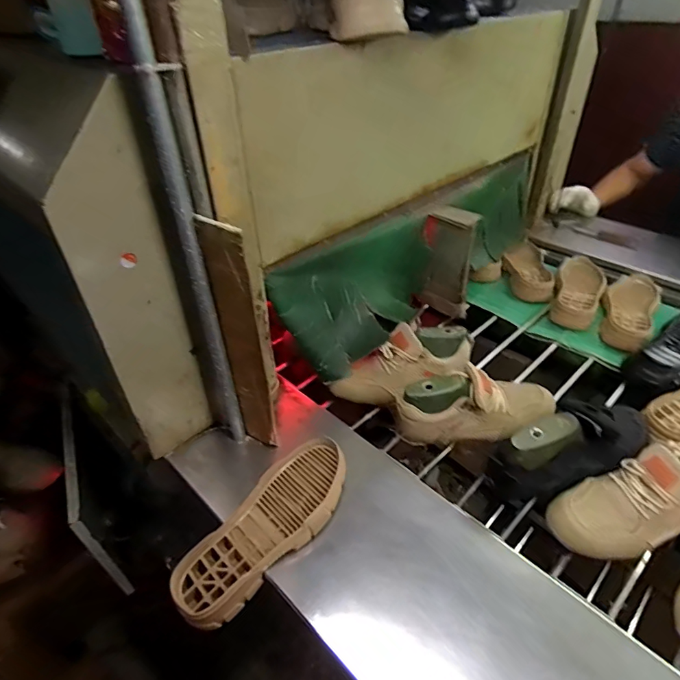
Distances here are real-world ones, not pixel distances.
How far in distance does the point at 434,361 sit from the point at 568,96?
0.768m

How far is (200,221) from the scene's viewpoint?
1.647ft

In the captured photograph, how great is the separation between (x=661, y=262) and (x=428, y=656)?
130.7 centimetres

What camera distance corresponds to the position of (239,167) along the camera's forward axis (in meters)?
0.531

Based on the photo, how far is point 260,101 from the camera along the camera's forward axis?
0.556m

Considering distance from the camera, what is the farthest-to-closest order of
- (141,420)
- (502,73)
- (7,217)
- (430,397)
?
1. (7,217)
2. (502,73)
3. (430,397)
4. (141,420)

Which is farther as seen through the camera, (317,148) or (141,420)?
(317,148)

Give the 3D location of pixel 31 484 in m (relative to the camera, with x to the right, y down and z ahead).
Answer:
(-0.619, 0.291, 0.919)

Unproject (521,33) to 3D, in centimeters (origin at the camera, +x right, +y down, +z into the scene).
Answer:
(32.7, -55.3, 82.5)

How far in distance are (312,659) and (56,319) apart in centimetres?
116.4

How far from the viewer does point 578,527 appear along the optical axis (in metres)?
0.574

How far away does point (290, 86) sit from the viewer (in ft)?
1.924

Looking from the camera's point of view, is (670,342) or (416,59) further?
(670,342)

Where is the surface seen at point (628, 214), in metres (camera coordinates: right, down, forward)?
(0.908, -0.394, 1.440)

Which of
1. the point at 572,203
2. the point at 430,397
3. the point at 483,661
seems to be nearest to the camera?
the point at 483,661

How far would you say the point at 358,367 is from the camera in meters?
0.790

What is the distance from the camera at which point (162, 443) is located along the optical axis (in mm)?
663

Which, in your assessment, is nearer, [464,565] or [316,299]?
[464,565]

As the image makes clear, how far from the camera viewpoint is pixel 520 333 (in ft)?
3.117

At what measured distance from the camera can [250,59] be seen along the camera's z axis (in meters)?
0.507

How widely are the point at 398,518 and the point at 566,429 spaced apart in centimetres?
25.2

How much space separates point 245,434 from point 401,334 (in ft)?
1.009

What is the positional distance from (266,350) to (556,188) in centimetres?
94.3
